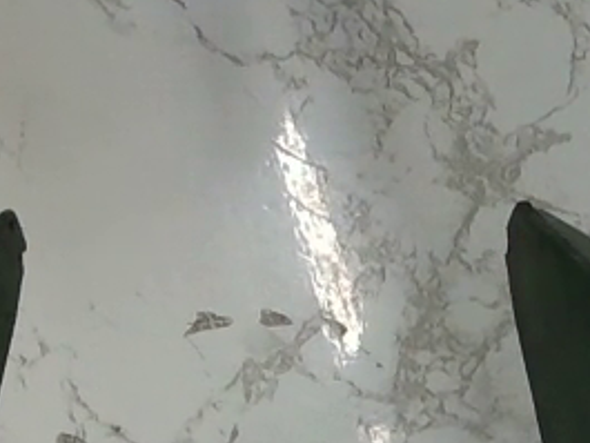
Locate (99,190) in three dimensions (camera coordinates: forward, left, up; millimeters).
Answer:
(254, 57, 9)

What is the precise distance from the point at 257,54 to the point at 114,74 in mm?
41

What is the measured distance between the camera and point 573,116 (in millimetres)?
229

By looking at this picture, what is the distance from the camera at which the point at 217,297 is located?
259mm

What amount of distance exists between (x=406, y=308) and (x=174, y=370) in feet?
0.238

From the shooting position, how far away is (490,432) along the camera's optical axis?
261mm

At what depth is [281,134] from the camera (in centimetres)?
24.1

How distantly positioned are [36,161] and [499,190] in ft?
0.433

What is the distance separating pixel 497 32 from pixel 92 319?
5.71 inches

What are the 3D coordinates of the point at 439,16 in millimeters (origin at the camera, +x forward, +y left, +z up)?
(226, -38, 54)

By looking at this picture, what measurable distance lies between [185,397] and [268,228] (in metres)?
0.061

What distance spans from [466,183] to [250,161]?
0.060 meters

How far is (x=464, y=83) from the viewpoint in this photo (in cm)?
23.0

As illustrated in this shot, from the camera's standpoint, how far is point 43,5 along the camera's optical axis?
0.782 ft

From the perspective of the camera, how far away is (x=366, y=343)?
0.846 feet

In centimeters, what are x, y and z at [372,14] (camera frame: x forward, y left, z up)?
(22.8, -2.1, 5.5)

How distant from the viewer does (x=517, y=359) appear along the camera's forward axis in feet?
0.830

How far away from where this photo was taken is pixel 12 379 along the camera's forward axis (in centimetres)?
27.8
